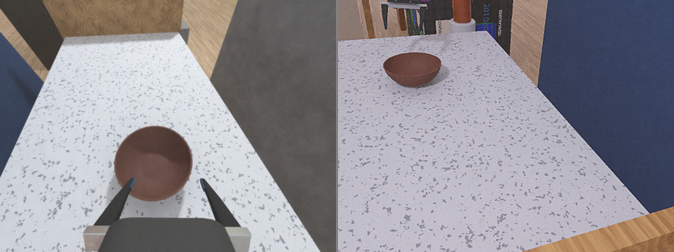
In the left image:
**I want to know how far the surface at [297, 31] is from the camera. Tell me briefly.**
Looks like 41.7cm.

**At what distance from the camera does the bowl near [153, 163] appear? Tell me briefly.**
Maybe 26.7cm.

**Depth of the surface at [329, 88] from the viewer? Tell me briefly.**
Approximately 36.7cm.

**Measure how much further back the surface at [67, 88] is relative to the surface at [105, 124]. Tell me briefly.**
About 6.7cm further away.

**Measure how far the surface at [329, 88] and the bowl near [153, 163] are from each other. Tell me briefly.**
Estimated: 52.1cm.

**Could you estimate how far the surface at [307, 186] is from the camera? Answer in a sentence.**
The depth is 46.1cm.

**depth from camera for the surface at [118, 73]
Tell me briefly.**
43.8cm from the camera.

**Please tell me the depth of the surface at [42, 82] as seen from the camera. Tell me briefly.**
70.9cm.

